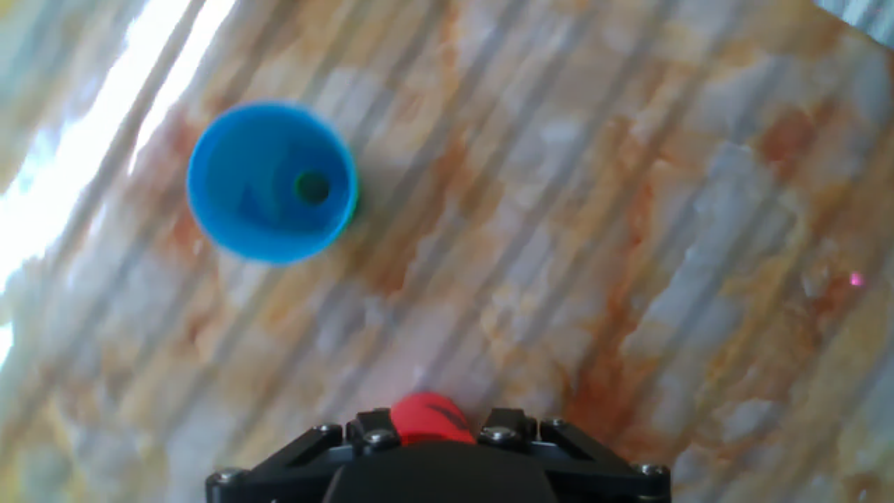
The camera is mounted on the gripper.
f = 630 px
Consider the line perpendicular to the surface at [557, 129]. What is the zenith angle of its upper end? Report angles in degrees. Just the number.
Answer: 0
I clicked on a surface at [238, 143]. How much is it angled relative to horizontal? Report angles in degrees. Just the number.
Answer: 81
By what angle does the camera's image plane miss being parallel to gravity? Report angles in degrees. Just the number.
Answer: 86
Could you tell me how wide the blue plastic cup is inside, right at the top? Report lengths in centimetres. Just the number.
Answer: 7
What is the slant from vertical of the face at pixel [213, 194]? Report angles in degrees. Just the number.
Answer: 7
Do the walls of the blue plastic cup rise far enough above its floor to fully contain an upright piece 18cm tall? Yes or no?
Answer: No
